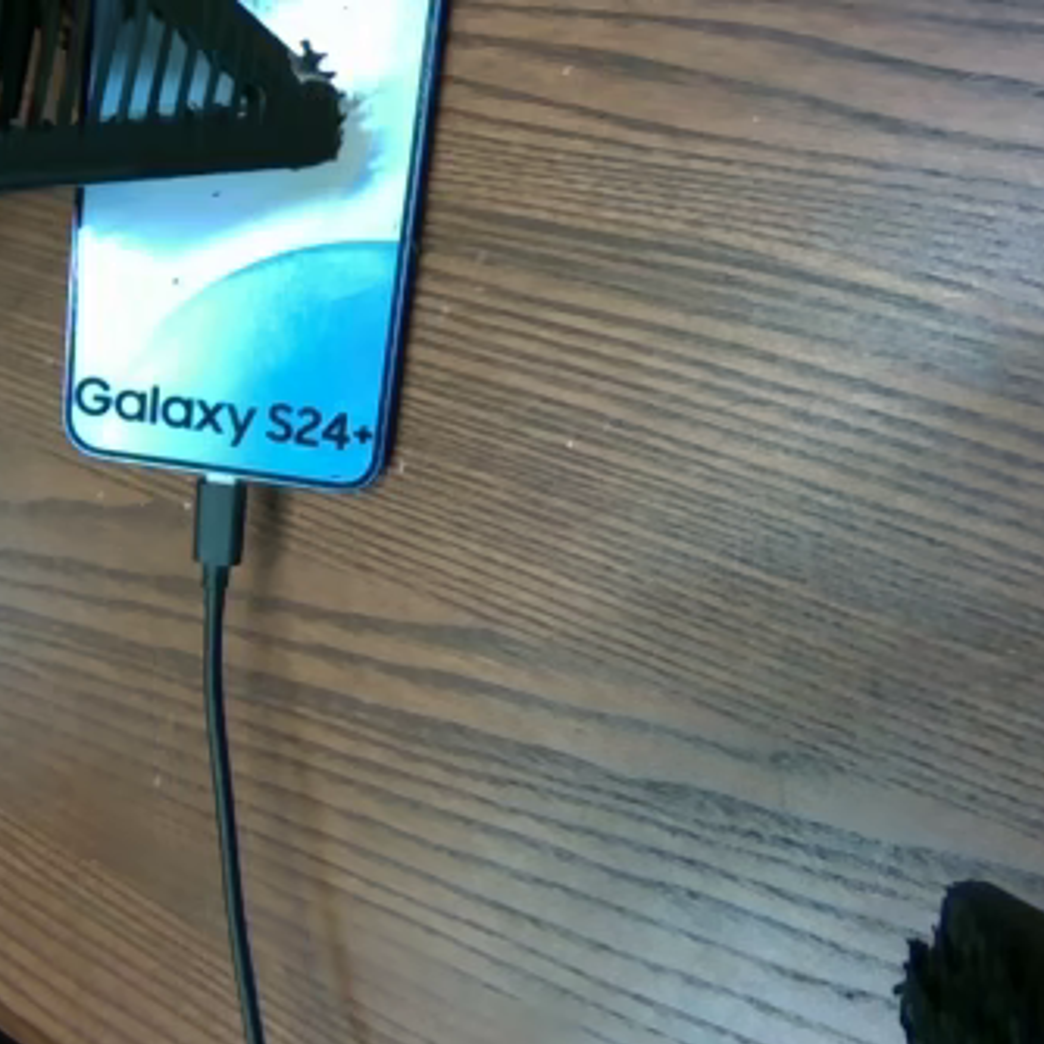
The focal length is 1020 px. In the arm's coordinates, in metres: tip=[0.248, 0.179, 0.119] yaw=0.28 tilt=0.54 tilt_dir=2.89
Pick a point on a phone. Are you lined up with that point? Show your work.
Phone: at (242, 270)
Going straight down, the gripper lands at: (737, 637)
Offset right in the image ≈ -0.115 m
Offset up in the image ≈ 0.077 m
Image right, in the arm's axes = (cos(yaw), sin(yaw)) = (cos(0.28), sin(0.28)) = (0.961, 0.276)
Image up, in the arm's axes = (-sin(yaw), cos(yaw)) = (-0.276, 0.961)
Move = offset right × image right + offset up × image up = -0.115 × (0.961, 0.276) + 0.077 × (-0.276, 0.961) = (-0.132, 0.042) m
Target = tip + move = (0.248, 0.179) + (-0.132, 0.042) = (0.116, 0.221) m
Length of the move = √((-0.132)² + 0.042²) = 0.139 m
Lined up (within 0.02 m)? 0.139 ≥ 0.02, so no
